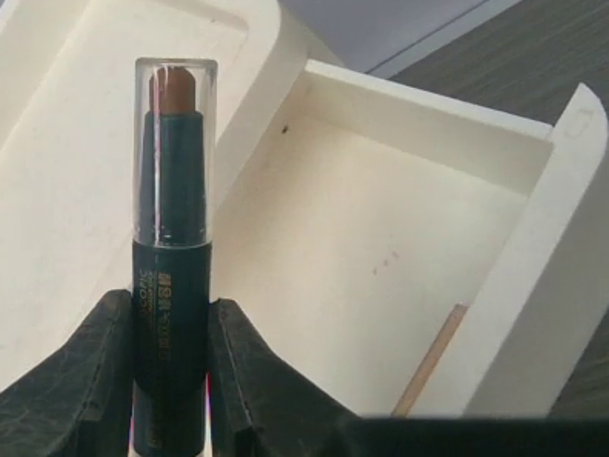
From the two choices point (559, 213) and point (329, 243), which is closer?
point (559, 213)

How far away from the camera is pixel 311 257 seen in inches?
12.80

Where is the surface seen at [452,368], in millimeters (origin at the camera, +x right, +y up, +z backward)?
(43, -42, -208)

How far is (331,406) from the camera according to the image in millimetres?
90

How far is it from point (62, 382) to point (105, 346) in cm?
1.7

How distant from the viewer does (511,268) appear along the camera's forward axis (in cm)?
21.0

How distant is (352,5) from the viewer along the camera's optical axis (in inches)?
20.10

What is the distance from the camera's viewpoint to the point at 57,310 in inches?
11.57

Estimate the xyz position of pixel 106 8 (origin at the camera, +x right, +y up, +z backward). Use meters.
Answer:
(-0.111, 0.124, -0.361)

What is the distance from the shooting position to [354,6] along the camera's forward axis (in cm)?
51.2

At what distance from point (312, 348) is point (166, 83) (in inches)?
7.86

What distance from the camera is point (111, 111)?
0.326 metres

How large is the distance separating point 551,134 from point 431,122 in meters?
0.051

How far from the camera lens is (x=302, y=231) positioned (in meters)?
0.333

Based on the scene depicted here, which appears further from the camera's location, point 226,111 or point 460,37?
point 460,37

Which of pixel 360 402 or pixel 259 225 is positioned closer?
pixel 360 402

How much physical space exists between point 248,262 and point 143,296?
0.214m

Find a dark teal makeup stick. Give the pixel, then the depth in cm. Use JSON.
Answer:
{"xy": [174, 180], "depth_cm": 12.6}
